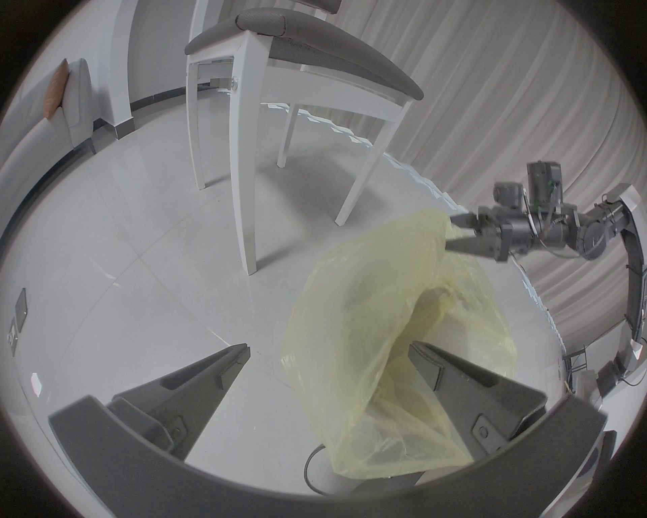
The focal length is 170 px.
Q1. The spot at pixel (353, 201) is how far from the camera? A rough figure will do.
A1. 20 inches.

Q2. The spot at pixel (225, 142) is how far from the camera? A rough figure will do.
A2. 27 inches.

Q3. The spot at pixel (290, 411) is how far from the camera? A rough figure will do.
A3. 11 inches.

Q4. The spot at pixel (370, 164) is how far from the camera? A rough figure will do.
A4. 16 inches.

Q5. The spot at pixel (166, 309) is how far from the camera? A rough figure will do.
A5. 12 inches.

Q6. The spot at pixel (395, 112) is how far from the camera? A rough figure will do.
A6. 11 inches.

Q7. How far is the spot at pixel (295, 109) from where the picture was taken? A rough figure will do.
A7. 20 inches.

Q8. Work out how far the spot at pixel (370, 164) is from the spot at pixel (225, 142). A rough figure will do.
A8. 29 inches.

